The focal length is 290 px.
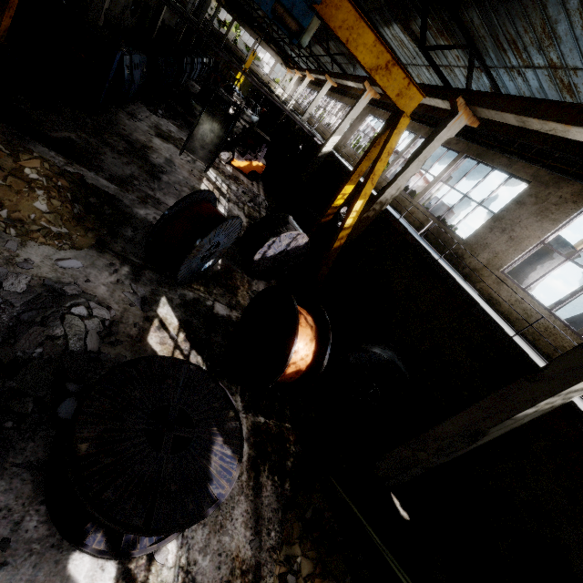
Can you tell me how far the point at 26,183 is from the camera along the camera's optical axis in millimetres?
5371

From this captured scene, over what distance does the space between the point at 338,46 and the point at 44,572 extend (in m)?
30.0

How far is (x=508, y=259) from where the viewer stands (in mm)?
9125

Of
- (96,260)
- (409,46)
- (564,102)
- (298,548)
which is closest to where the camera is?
(298,548)

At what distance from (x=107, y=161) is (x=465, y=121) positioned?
11169 mm

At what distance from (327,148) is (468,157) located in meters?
8.24

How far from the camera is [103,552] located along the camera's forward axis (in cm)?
309

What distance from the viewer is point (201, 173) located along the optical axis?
12.8 meters

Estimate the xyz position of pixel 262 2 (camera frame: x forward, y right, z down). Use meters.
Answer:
(6.94, -0.68, -6.88)

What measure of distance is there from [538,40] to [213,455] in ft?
40.0

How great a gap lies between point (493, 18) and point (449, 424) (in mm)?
11042

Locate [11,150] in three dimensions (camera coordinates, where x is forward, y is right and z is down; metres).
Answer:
(5.43, -5.21, -2.62)

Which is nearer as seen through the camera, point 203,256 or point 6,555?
point 6,555

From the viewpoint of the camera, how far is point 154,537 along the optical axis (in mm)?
3451

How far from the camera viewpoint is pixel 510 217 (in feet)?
31.7

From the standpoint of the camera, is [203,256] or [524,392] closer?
[524,392]

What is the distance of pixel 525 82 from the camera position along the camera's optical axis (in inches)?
371

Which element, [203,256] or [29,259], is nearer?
[29,259]

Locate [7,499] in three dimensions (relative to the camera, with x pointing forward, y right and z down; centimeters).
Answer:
(297, -289, 212)

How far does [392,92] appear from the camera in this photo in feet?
28.5

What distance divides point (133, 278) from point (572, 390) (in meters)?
8.02

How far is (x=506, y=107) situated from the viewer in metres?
7.82

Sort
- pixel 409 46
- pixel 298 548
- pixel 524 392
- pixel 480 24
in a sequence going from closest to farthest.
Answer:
pixel 298 548
pixel 524 392
pixel 480 24
pixel 409 46
